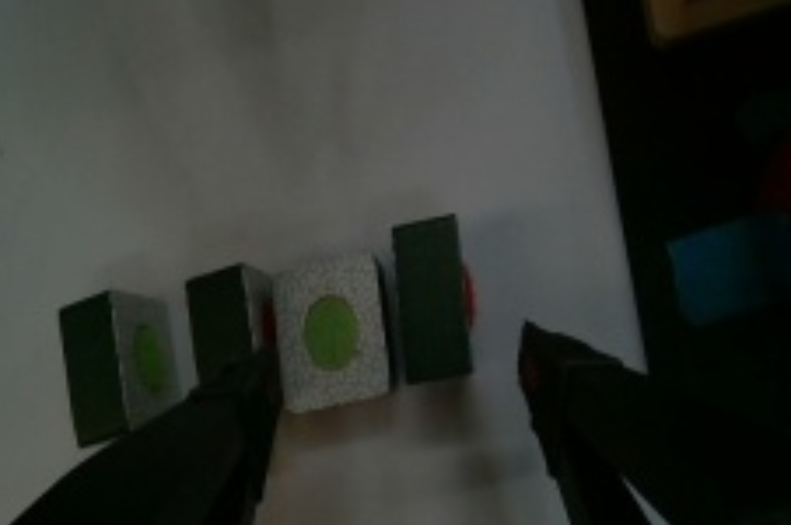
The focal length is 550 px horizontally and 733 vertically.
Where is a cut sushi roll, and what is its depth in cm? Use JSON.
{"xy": [292, 341], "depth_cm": 18.5}
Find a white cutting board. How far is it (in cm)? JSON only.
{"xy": [341, 131], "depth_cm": 21.4}
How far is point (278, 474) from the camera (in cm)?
20.4
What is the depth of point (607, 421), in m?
0.10
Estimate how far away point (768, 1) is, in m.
0.19
